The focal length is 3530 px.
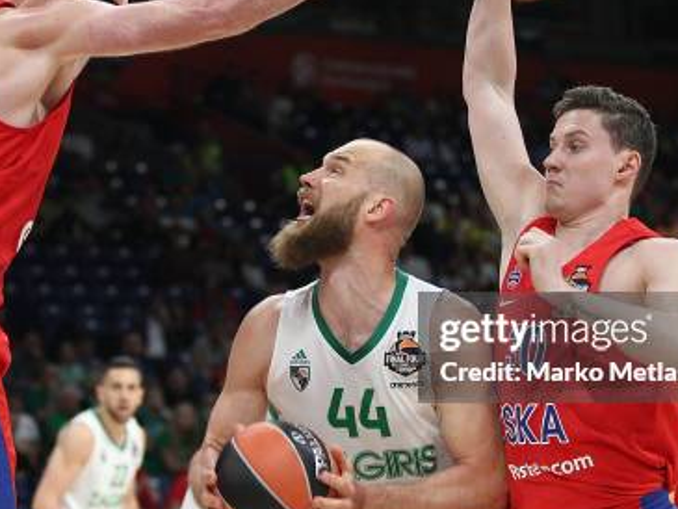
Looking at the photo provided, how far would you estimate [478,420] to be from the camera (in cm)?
952

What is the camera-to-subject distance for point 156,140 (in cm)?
4020

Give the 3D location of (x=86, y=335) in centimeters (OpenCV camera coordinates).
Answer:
(-225, 72, 3146)

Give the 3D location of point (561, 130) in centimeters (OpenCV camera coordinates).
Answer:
(62, -34, 981)

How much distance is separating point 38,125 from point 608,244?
5.16 feet

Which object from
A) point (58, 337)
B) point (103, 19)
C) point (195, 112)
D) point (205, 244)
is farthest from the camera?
point (195, 112)

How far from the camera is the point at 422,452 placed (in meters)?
9.65

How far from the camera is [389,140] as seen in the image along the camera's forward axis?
42744 mm

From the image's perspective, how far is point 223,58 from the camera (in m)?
44.7

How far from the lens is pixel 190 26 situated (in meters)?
9.06

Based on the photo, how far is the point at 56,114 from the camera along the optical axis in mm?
9625

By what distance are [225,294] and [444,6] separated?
15895 mm

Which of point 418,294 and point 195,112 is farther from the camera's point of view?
point 195,112

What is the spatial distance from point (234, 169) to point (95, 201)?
15.7 feet

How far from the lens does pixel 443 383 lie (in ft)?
31.5

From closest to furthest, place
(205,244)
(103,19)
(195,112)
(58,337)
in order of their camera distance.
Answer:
1. (103,19)
2. (58,337)
3. (205,244)
4. (195,112)

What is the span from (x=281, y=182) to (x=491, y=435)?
30.4 m

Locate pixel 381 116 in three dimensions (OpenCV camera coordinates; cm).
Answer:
(53, -172, 4390)

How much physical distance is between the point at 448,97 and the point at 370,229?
3713cm

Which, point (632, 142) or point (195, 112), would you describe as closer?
point (632, 142)

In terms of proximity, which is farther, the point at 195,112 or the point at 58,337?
the point at 195,112

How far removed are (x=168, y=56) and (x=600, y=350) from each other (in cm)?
3437

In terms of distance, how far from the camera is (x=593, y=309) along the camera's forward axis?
911 cm
